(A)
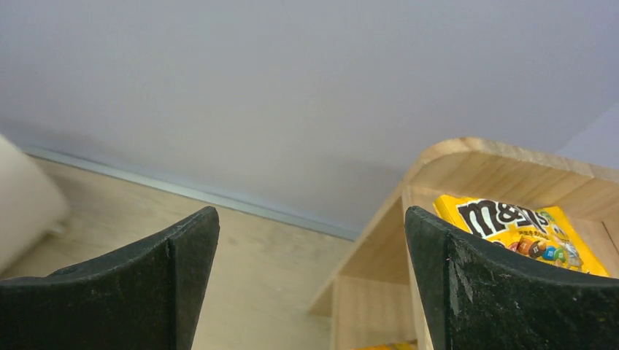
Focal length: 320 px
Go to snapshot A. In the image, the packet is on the right.
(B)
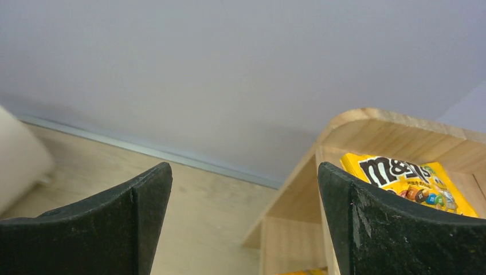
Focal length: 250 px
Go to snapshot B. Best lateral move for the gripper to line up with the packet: right.
